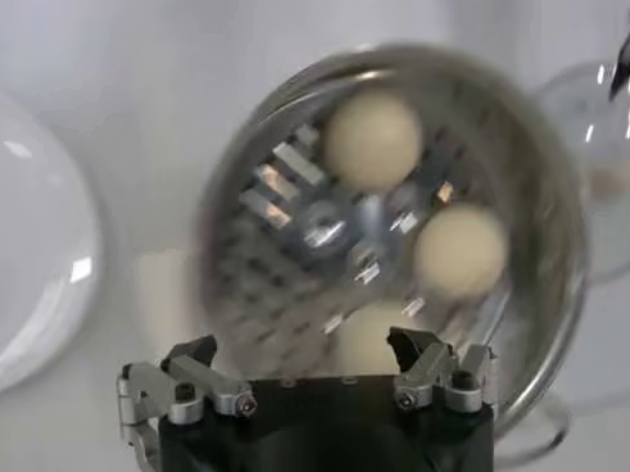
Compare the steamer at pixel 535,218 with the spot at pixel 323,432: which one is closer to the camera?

the spot at pixel 323,432

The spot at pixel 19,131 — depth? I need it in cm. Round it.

~39 centimeters

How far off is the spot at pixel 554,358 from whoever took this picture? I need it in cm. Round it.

~34 centimeters

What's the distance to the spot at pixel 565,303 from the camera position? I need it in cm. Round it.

~35 centimeters

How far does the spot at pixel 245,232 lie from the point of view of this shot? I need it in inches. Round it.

~13 inches

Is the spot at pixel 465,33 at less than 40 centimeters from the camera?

no

